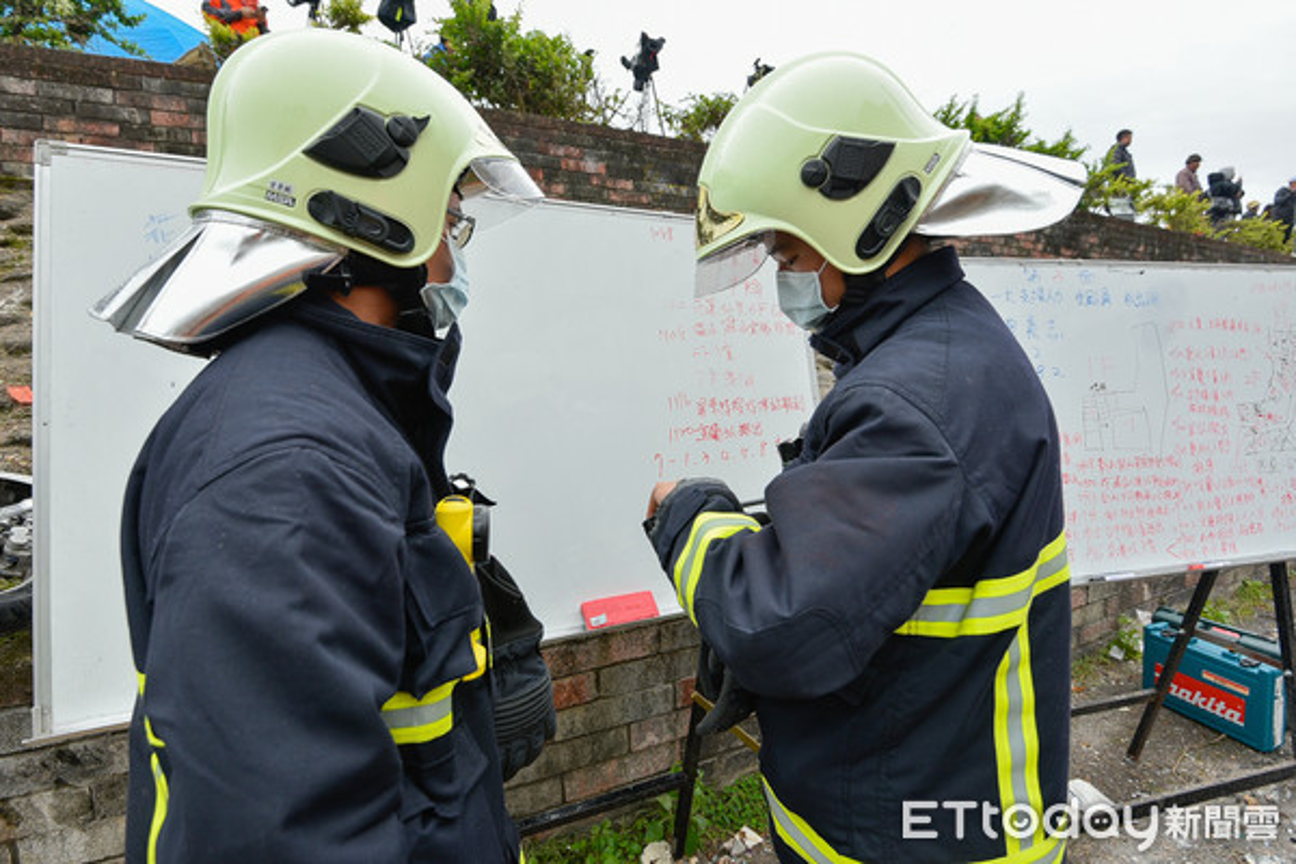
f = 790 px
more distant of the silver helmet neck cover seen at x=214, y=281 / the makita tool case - The makita tool case
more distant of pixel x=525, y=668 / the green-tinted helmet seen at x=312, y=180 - Pixel x=525, y=668
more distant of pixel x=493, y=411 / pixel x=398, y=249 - Pixel x=493, y=411
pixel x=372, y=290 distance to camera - 0.730 m
